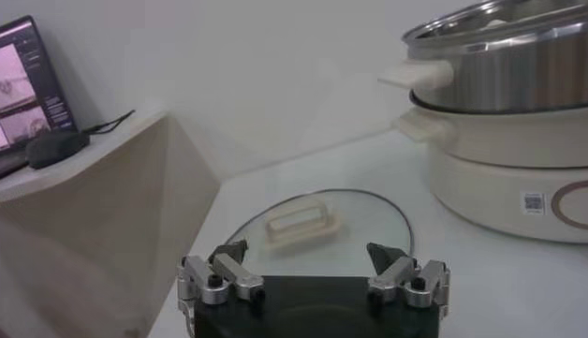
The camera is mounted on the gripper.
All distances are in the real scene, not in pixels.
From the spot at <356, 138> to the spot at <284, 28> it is 28 cm.
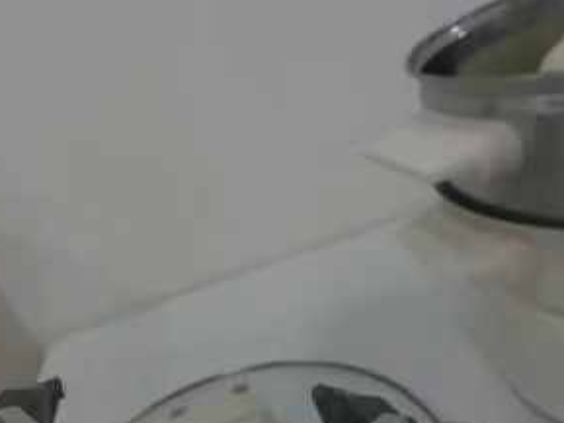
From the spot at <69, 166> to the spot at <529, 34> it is 45 cm.
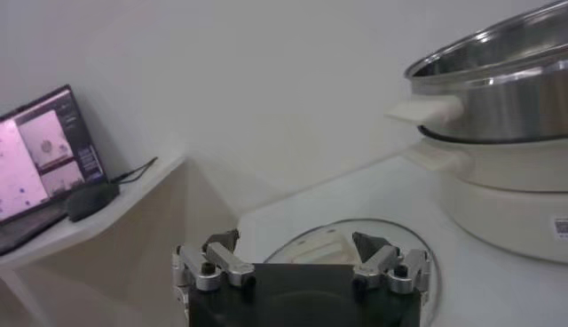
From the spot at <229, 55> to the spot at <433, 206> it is 51 cm.
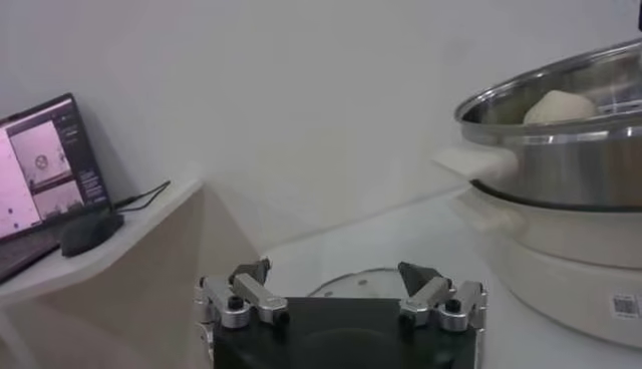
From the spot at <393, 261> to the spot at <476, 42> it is 42 cm.
